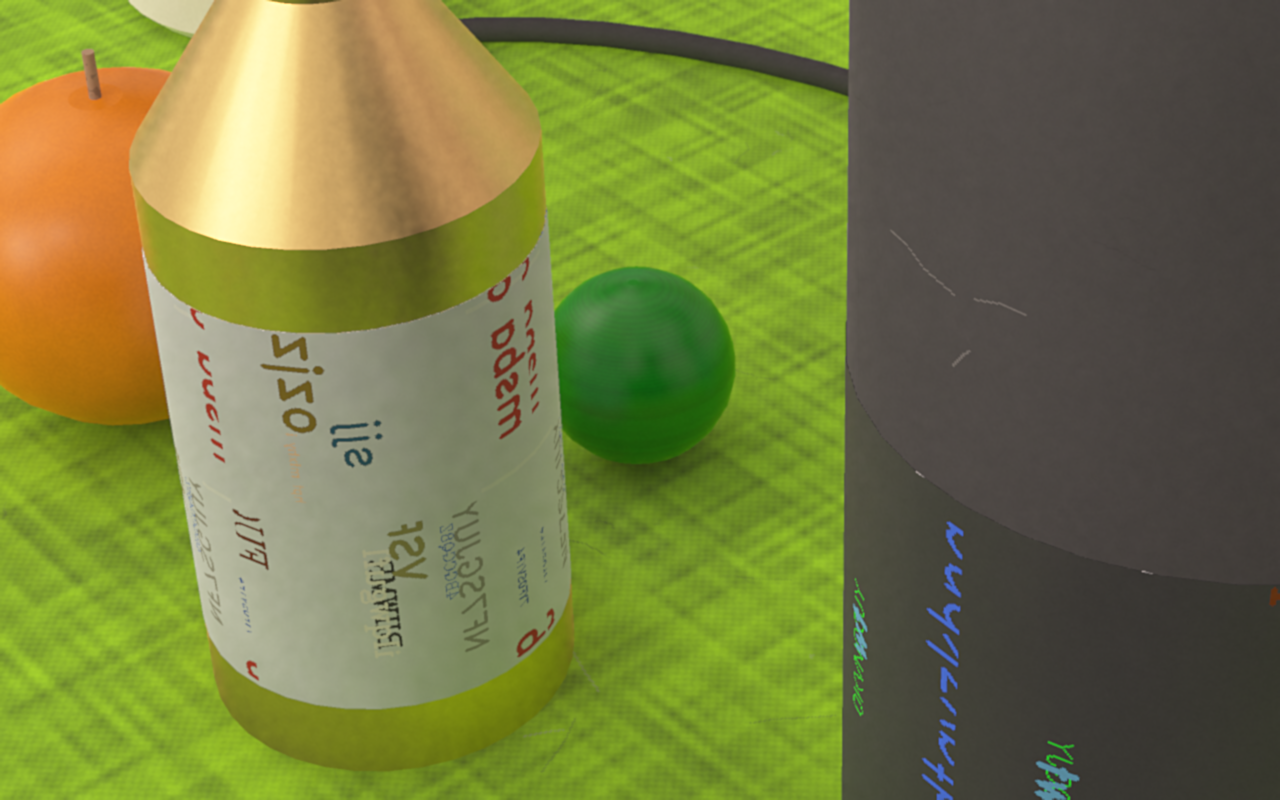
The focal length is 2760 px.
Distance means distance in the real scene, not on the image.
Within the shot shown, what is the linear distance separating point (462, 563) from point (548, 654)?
0.04 meters

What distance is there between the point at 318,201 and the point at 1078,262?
18.3cm

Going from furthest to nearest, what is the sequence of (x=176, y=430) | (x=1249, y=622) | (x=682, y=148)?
(x=682, y=148) > (x=176, y=430) > (x=1249, y=622)

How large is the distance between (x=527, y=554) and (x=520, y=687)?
0.03 metres

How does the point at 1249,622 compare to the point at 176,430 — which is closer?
the point at 1249,622

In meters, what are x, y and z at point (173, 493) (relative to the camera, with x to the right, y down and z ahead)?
(-0.095, 0.019, 0.559)

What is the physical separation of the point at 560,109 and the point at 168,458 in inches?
6.30

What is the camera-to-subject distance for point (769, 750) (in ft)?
1.61

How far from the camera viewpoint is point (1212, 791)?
0.986 feet

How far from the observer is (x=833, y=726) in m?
0.50

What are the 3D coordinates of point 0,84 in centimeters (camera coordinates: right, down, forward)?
(-16.3, -8.0, 70.2)

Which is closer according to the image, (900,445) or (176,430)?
(900,445)

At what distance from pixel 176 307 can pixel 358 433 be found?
0.04 m

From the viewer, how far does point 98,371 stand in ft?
1.78

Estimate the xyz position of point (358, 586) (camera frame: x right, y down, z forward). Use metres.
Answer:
(-0.048, 0.032, 0.466)

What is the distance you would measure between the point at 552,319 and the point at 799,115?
0.22 metres

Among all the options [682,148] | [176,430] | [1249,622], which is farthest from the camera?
[682,148]

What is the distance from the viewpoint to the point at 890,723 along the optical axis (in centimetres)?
32.8

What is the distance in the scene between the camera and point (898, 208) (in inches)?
11.29

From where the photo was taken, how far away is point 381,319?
1.429 feet

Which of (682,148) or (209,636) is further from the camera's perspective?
(682,148)

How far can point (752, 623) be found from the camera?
1.706 feet

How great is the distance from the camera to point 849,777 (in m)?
0.35
